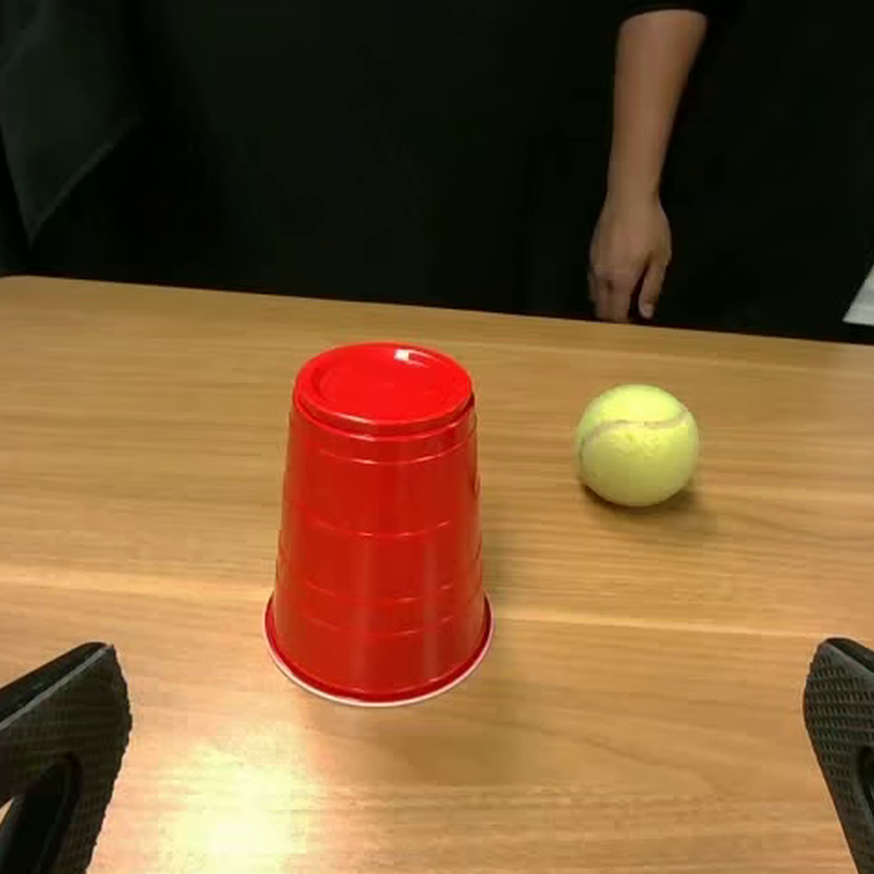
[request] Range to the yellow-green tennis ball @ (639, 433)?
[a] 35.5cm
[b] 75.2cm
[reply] [a]
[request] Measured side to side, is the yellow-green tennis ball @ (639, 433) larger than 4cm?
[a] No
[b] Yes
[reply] [b]
